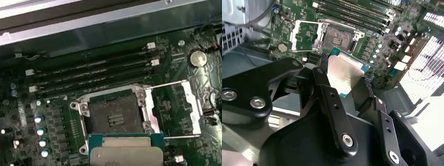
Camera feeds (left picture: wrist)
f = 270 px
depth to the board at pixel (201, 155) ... 32.7 centimeters
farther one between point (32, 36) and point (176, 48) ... Point (176, 48)
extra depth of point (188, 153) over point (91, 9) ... 14.5 centimeters
